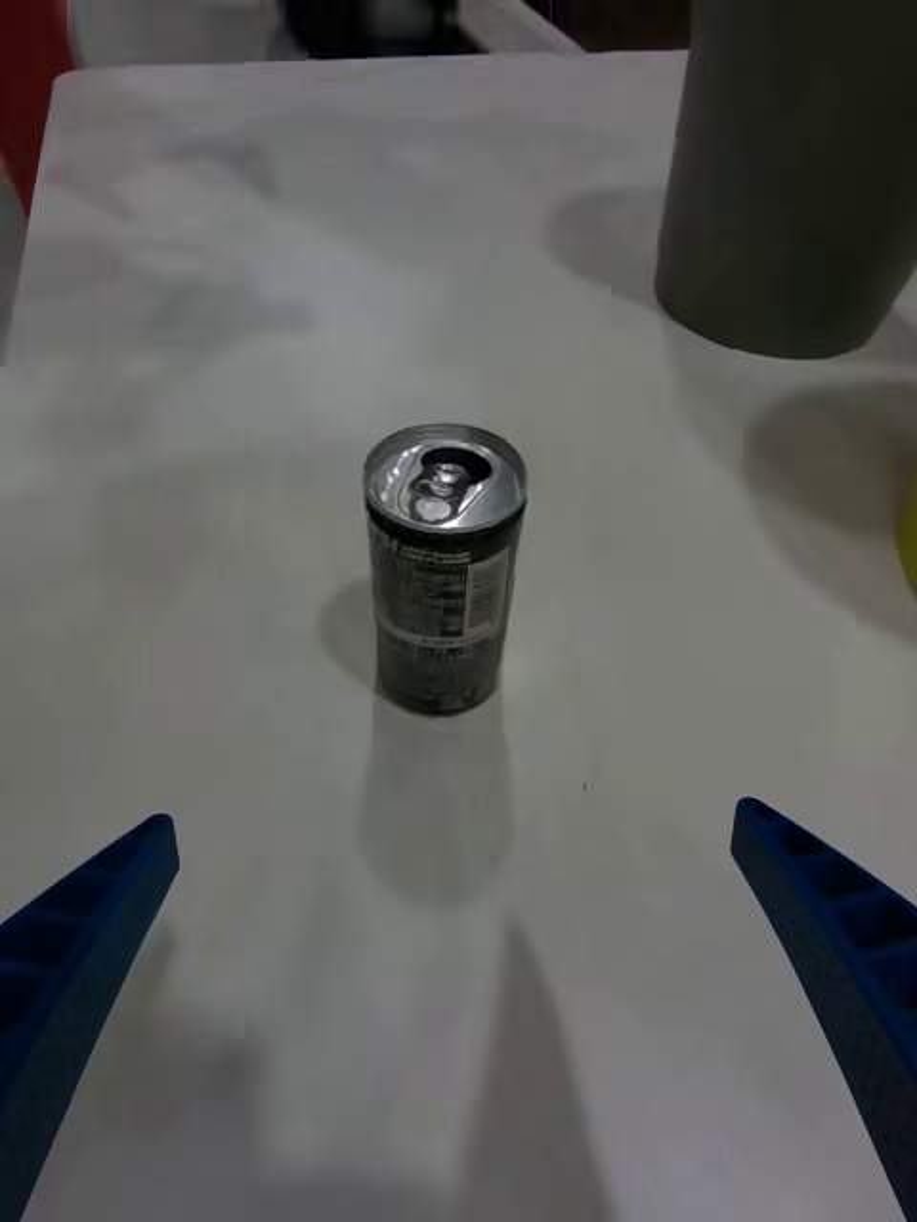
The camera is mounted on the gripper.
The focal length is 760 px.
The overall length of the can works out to 10.7 cm.
